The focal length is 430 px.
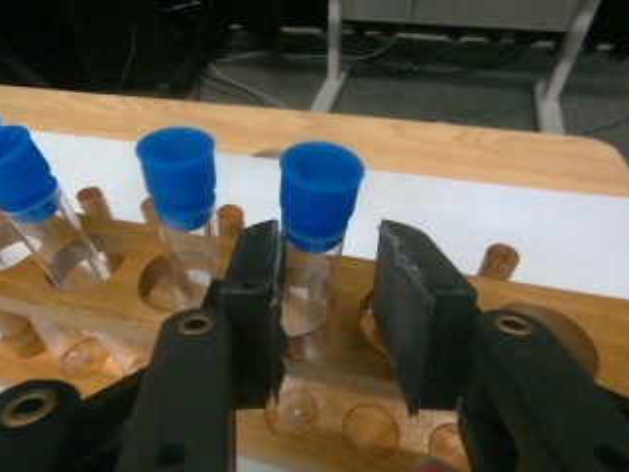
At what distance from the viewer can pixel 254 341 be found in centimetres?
7.3

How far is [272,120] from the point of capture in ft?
1.20

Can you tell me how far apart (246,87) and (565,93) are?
1.18 m

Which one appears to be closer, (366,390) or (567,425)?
(567,425)

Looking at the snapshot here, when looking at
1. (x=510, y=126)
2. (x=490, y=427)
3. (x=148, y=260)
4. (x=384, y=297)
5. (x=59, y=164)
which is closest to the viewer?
(x=490, y=427)

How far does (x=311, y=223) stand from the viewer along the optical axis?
7.5 cm

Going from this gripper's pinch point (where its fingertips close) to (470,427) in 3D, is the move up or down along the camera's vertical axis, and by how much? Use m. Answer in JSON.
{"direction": "down", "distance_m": 0.022}

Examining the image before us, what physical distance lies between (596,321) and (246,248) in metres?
0.08

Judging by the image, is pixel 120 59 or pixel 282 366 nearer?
pixel 282 366

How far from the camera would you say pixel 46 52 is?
1296 millimetres

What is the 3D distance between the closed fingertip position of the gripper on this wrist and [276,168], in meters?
0.18

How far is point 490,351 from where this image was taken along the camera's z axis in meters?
0.06

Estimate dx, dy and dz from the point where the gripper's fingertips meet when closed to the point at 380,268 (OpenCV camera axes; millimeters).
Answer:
(13, -1, -21)

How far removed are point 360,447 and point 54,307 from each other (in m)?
0.11

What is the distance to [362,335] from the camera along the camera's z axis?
9.0cm

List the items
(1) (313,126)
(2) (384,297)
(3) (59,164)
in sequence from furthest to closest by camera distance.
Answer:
1. (1) (313,126)
2. (3) (59,164)
3. (2) (384,297)

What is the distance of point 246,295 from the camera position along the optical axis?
2.79 inches

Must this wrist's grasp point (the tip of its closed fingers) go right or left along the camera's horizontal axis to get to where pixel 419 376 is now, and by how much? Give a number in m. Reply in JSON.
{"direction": "right", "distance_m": 0.017}

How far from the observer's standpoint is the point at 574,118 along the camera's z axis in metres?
1.48

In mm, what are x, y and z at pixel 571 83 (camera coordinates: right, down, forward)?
(946, -565, 1637)

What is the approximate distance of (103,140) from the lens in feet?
1.02

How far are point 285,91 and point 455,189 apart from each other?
58.79 inches

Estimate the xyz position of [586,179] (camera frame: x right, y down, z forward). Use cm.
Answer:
(18.7, -3.9, 30.5)

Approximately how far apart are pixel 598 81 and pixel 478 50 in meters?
0.46

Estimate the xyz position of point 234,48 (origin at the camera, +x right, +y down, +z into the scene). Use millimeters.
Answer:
(-366, -860, 1928)

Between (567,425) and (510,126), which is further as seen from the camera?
(510,126)

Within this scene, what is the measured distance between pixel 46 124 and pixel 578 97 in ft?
5.67
